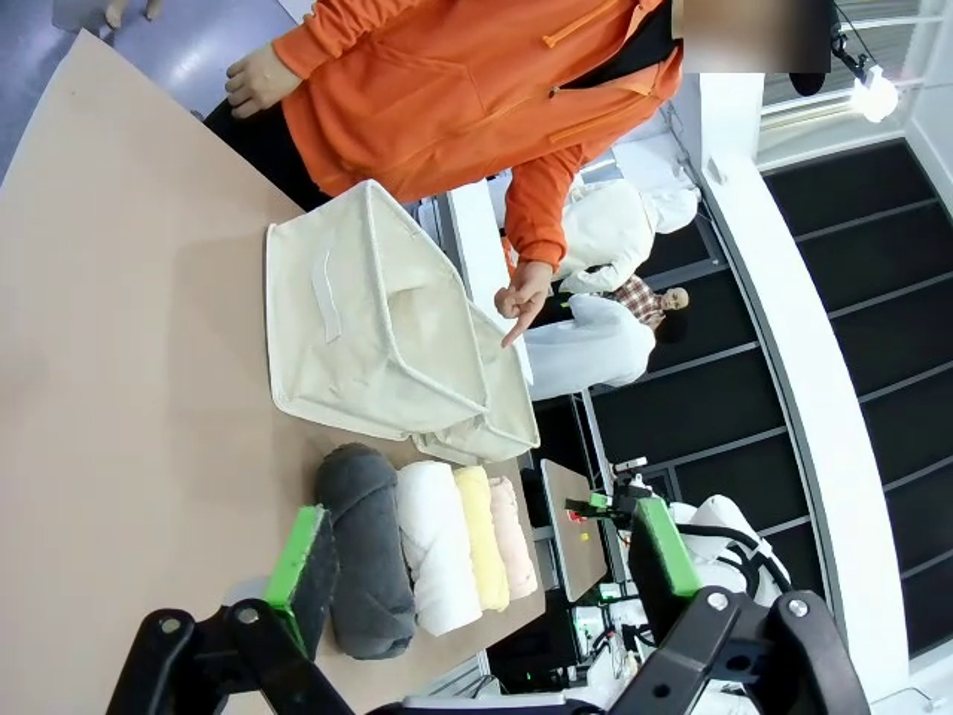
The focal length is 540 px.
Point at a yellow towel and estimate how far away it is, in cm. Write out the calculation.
Location: (474, 475)
Edge pixels: (469, 468), (498, 610)
Span in the image = sqrt((498 - 469)^2 + (610 - 468)^2) = 145 px
Physical span ≈ 21.2 cm
Distance from the camera = focal length * physical span / span in the image = 540 * 21.2 / 145 = 79.0 cm
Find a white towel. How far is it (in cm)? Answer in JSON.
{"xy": [435, 536], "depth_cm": 62.0}
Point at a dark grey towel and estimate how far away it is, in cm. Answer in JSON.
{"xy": [373, 607], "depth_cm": 44.8}
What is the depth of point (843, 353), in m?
3.547
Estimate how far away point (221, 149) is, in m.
0.511
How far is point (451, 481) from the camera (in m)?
0.676
